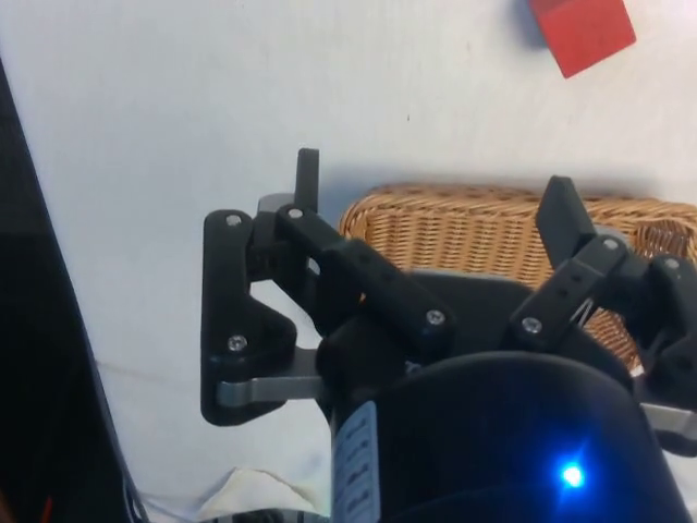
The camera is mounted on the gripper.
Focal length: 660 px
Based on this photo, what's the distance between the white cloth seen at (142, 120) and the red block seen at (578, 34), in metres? 0.314 m
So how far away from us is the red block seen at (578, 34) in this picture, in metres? 0.415 m
